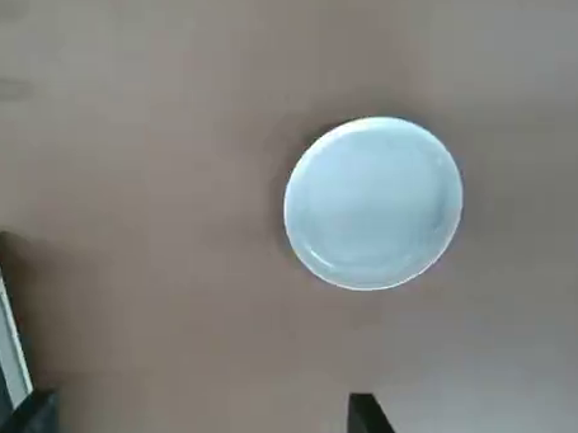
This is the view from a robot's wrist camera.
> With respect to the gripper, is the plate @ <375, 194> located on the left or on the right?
right
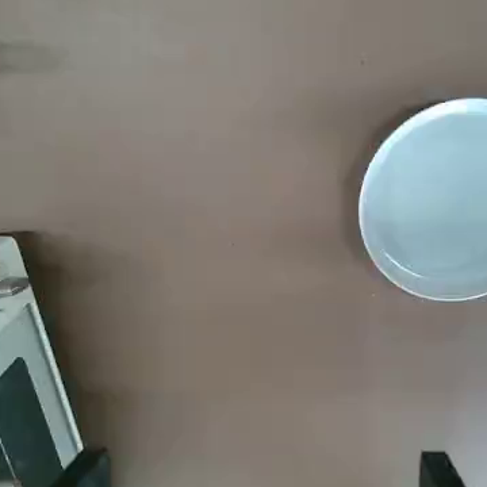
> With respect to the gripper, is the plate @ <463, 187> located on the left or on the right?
right
